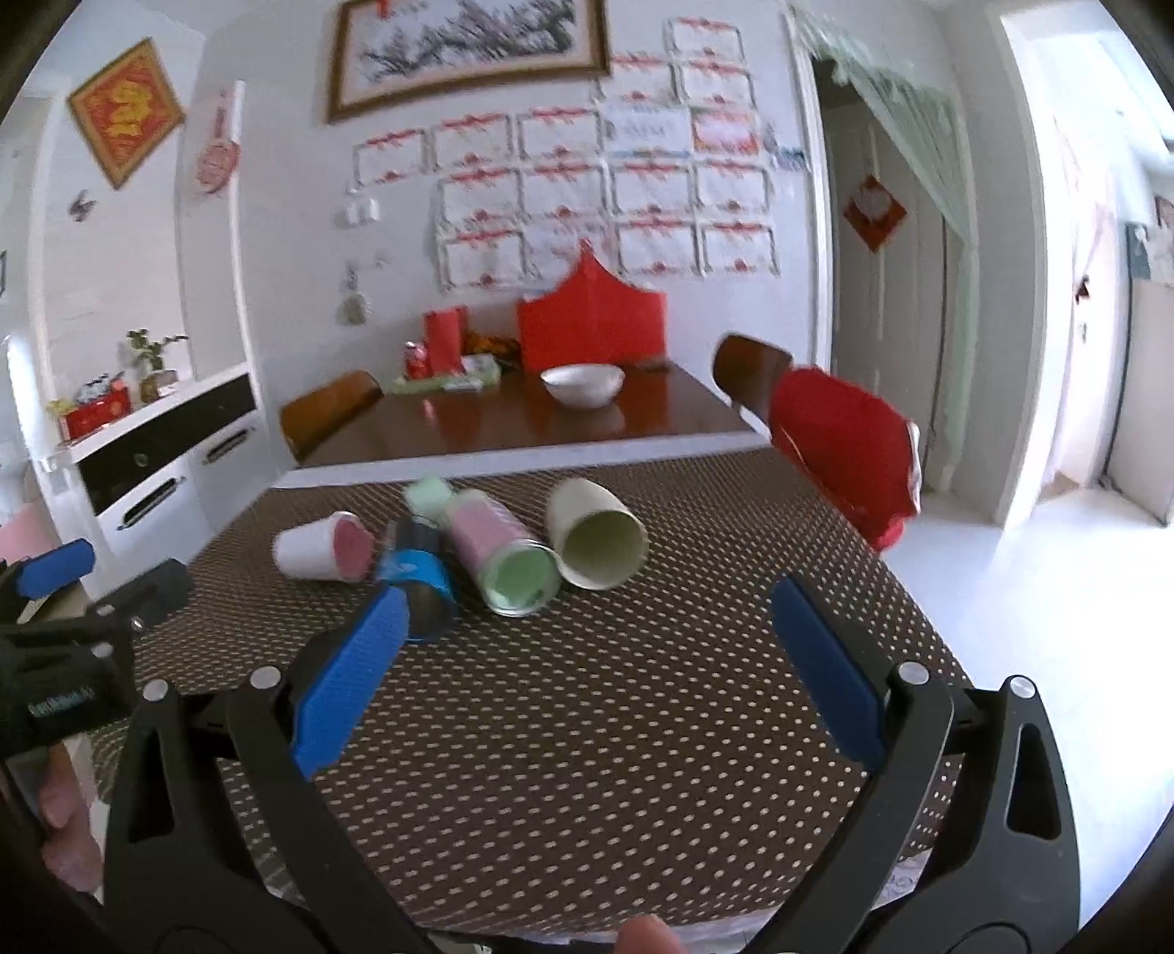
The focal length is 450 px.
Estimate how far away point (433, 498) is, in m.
0.49
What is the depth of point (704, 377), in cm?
148.9
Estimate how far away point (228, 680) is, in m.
0.27
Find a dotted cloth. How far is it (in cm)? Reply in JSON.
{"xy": [580, 766], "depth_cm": 23.2}
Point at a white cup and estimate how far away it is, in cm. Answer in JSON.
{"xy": [336, 548], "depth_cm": 39.6}
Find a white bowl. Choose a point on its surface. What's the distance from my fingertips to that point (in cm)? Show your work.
Where the fingertips would meet: pixel (594, 586), depth ≈ 12.9 cm
White bowl: pixel (577, 385), depth ≈ 88.7 cm
Forward = object depth − fingertip depth = 88.7 − 12.9 = 75.8 cm
Right of the fingertips ≈ -2.7 cm
Down from the fingertips ≈ -18.7 cm
Distance = √(forward² + right² + down²) = √(75.8² + (-2.7)² + (-18.7)²) = 78.1 cm
